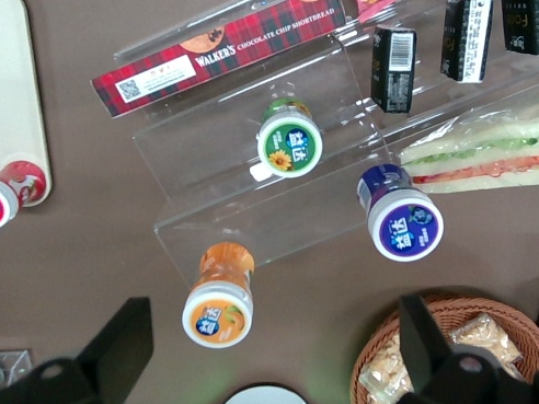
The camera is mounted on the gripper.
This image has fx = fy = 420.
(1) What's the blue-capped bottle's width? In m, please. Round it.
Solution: That'd be about 0.05 metres.
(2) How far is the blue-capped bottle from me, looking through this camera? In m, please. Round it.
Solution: It's about 0.31 metres away.
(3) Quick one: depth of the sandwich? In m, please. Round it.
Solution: Depth: 0.31 metres.
